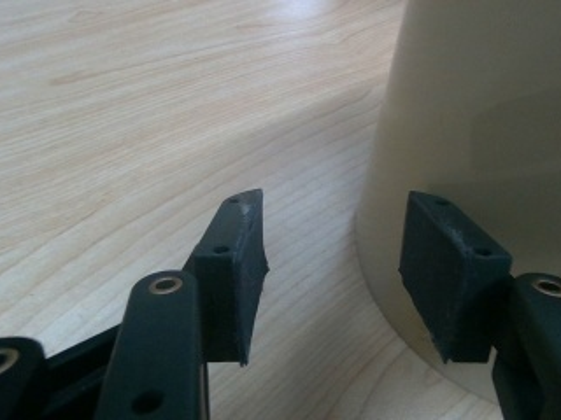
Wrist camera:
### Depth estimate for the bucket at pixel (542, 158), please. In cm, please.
7.4 cm

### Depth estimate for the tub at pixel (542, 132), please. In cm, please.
7.2 cm

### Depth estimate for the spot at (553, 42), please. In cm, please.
6.4 cm

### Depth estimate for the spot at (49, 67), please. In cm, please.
21.8 cm

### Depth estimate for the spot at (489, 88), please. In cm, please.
7.5 cm

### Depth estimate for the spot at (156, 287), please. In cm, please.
7.1 cm

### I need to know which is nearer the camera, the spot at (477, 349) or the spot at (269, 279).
the spot at (477, 349)

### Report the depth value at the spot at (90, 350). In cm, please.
6.6 cm

